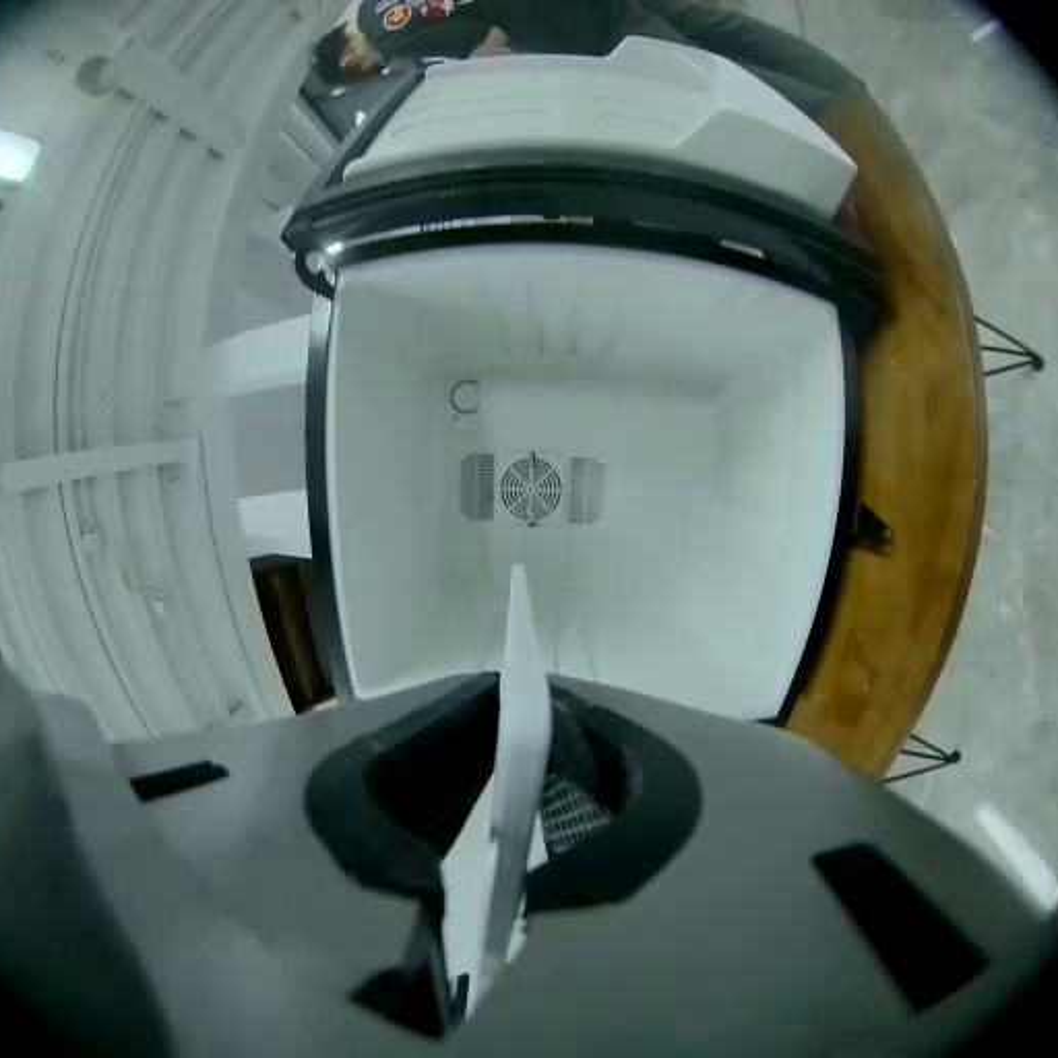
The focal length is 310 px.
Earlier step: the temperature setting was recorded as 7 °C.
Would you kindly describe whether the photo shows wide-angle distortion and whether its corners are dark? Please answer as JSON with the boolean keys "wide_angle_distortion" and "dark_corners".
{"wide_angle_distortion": true, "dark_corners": true}
For this image, determine the depth of the round fan grille at <527, 488>. Give it in millimeters. Just the number.
422
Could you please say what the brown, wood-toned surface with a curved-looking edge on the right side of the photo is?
It appears to be a wooden tabletop.
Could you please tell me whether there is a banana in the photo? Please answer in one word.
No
the round fan grille at <527, 488> broader than 40mm
Write 1 for yes and 0 for no.
1
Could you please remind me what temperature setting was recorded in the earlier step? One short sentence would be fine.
The recorded temperature setting was 7 °C.
